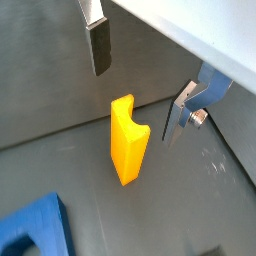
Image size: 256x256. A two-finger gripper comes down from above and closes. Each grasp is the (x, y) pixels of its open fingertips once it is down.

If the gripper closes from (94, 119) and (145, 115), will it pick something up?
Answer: Yes

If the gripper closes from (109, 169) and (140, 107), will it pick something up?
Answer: Yes

